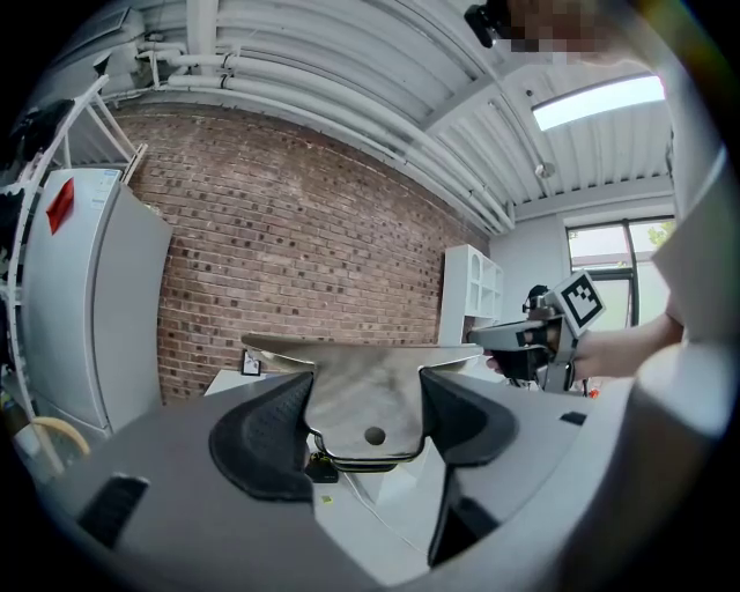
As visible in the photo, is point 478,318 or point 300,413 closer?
point 300,413

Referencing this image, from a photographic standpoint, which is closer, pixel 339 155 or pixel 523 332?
pixel 523 332

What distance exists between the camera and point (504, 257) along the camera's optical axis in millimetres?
2232

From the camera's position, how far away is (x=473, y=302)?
4.951 feet

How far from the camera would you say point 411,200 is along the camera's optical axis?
1.531 meters

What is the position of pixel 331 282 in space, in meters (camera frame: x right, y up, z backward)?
(-0.254, 0.066, -1.132)

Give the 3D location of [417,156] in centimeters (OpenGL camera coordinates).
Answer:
(40.7, 115.3, -123.0)

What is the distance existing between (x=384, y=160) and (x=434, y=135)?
566 millimetres

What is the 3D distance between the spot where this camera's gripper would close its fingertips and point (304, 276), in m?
1.028

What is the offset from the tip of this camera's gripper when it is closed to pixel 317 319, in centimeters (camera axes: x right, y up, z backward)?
(-34.3, -12.0, -97.2)

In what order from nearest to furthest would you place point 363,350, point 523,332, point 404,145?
point 363,350, point 523,332, point 404,145

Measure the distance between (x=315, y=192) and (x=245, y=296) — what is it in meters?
0.800

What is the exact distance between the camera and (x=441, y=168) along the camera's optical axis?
1.342 metres

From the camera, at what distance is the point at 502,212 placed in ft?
5.784

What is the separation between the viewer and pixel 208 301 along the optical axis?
753 millimetres

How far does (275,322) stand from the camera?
94.9cm

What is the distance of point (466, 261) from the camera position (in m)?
1.474

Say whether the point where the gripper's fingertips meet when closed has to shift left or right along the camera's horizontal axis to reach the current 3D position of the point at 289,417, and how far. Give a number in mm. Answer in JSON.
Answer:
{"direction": "left", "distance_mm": 44}

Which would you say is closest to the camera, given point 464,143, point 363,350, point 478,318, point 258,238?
point 363,350

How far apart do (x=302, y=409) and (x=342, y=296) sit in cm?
111.1

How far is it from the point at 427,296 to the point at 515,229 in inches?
79.04

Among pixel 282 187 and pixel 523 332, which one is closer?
pixel 523 332

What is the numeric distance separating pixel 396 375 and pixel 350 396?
2.5cm

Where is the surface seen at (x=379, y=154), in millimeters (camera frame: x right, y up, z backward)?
(87, 1206, -1285)

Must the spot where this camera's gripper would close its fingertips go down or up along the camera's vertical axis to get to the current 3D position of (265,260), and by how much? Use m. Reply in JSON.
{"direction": "up", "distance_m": 0.239}

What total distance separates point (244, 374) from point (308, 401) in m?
1.062

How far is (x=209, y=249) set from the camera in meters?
0.751
